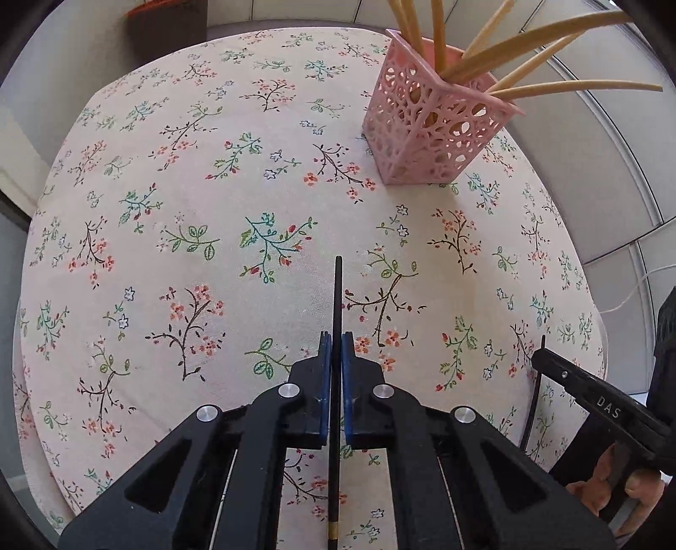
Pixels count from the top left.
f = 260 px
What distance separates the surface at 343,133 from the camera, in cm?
20.0 centimetres

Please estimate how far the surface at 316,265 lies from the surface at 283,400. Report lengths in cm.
10.2 centimetres

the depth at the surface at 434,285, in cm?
17.4 centimetres

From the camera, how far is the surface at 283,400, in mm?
68 millimetres

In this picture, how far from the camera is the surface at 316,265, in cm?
16.1 centimetres

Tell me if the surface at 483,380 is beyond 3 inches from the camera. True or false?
true

